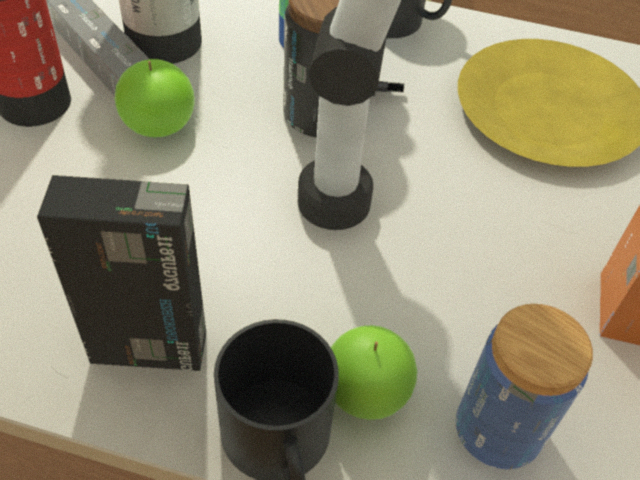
> Distance, the jar at column 523, row 385 to pixel column 97, row 305?
(A) 195 mm
(B) 306 mm
B
> Which sits closer to the camera, the box at column 95, row 39 or the jar at column 523, row 385, in this frame?
(A) the box
(B) the jar
B
> Next, the distance between pixel column 303, row 208 and the box at column 95, row 39.
(A) 118 mm
(B) 316 mm
(C) 72 mm
(D) 193 mm
B
> Under 2000 mm from the camera, the plate at column 552, row 102?
(A) Yes
(B) No
A
> Looking at this photo, what's the depth of pixel column 145, row 313?
(A) 3394 mm
(B) 568 mm
(C) 1870 mm
(D) 1031 mm
B
> Kindly provide the distance between the plate at column 552, row 102 and pixel column 592, row 151.
(A) 88 mm
(B) 54 mm
A
> what is distance of pixel column 97, row 305 to the camera
(A) 4633 mm
(B) 1136 mm
(C) 563 mm
(D) 2294 mm
C
